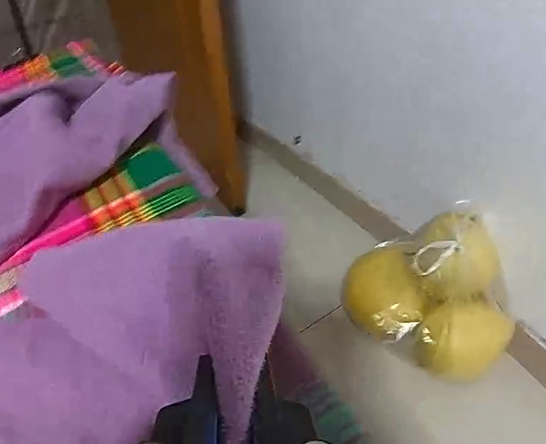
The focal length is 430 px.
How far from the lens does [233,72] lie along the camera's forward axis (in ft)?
4.654

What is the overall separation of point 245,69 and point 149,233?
51.36 inches

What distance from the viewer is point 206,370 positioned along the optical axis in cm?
10.3

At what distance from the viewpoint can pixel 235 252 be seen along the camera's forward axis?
132 mm

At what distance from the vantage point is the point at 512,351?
86.6 cm

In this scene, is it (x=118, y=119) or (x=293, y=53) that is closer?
(x=118, y=119)

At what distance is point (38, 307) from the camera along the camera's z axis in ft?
0.524

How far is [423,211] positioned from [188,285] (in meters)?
0.924

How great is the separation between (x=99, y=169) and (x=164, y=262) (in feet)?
0.396

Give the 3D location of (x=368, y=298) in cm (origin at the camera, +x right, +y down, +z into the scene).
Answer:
(20.3, 16.0, 89.0)

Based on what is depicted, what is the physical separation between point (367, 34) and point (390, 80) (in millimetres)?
112

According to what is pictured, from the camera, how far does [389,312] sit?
85.7 centimetres

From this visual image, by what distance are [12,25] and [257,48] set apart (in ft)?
3.497

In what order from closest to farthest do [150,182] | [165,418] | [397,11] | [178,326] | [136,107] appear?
[165,418] < [178,326] < [150,182] < [136,107] < [397,11]

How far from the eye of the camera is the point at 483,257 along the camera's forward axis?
2.520ft

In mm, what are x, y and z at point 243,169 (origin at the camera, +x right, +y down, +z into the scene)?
(-96, -174, 1432)

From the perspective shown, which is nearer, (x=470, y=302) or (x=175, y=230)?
(x=175, y=230)

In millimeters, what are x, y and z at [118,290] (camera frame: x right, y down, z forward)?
(-53, 23, 139)

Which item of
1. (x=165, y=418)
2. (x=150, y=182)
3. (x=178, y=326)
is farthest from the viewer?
(x=150, y=182)

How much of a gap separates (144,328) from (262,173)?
1.293 m

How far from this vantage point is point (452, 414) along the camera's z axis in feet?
2.625

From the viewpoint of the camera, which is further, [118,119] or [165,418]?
[118,119]

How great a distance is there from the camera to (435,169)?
883mm
